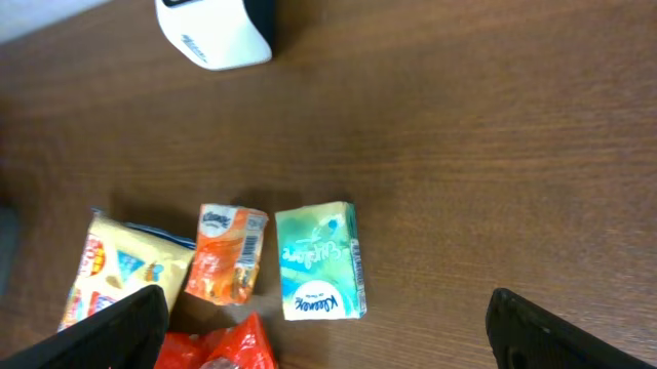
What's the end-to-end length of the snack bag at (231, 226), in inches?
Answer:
2.8 in
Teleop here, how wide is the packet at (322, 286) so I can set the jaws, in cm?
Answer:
5.3 cm
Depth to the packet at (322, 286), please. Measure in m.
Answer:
0.210 m
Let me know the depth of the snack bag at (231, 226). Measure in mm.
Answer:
246 mm
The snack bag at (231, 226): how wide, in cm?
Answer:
4.6 cm
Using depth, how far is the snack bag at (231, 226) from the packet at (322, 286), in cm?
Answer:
8.4 cm
